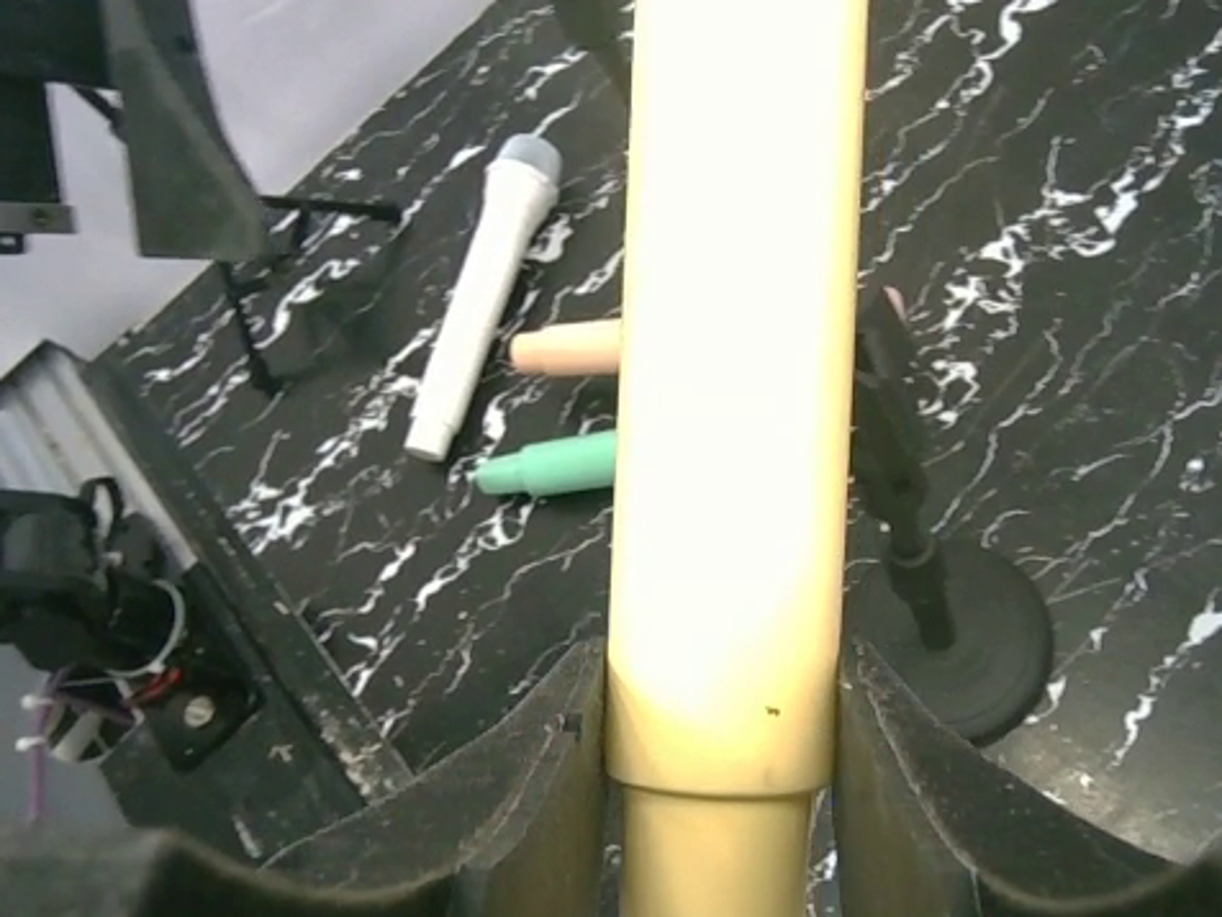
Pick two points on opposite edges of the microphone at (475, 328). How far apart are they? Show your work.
Physical size ≈ 23.2 cm
Edges: (435, 460), (536, 136)
Size in the image = √((536 − 435)² + (460 − 136)²) = 339 px
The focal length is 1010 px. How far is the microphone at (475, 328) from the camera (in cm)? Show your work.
Depth = focal length × physical size ÷ size in the image = 1010 × 23.2 ÷ 339 = 69.1 cm
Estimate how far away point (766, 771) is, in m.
0.127
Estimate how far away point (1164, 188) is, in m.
0.583
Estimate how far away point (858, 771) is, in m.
0.111
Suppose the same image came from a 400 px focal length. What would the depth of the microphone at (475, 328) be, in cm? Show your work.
Depth = focal length × physical size ÷ size in the image = 400 × 23.2 ÷ 339 = 27.4 cm
